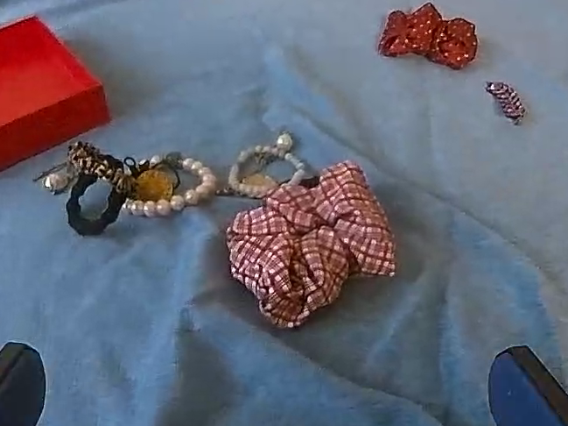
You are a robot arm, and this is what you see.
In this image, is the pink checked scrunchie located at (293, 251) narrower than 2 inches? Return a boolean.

False

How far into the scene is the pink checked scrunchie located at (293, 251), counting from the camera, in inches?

Depth: 10.3 inches.

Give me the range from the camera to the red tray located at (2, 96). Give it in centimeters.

Estimated at 48.2 centimeters.

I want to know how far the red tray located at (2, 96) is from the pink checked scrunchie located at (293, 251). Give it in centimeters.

Approximately 37.4 centimeters.

